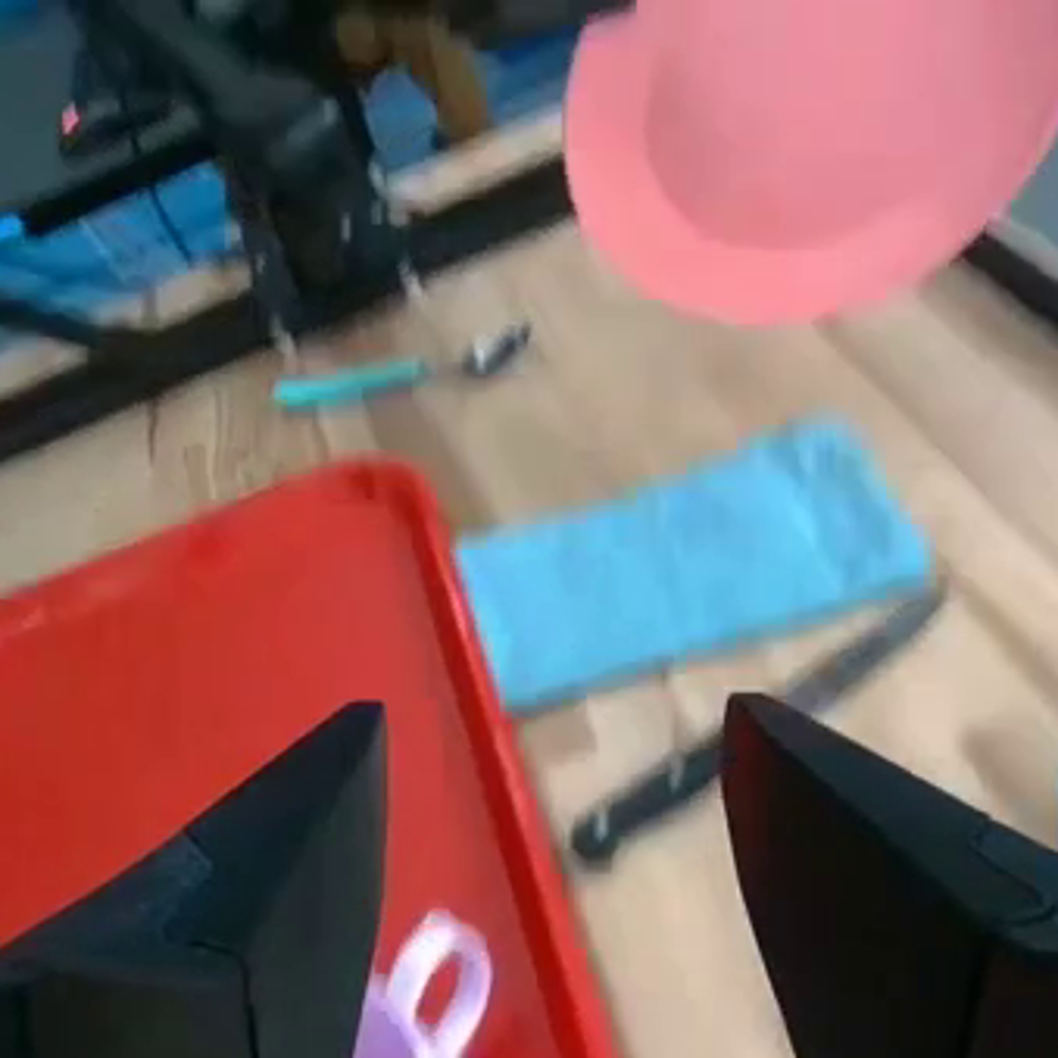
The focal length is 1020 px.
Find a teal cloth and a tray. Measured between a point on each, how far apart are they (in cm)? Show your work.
Teal cloth: at (759, 544), depth ≈ 51.2 cm
Tray: at (107, 697), depth ≈ 58.8 cm
Difference in the image plane ≈ 36.7 cm
Depth difference = 58.8 - 51.2 = 7.6 cm
Distance = √(difference in the image plane² + depth difference²) = √(36.7² + 7.6²) = 37.5 cm
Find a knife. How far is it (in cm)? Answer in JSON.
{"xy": [675, 781], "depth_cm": 43.7}
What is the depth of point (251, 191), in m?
0.72
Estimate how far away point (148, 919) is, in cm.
6.2
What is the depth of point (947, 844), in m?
0.07
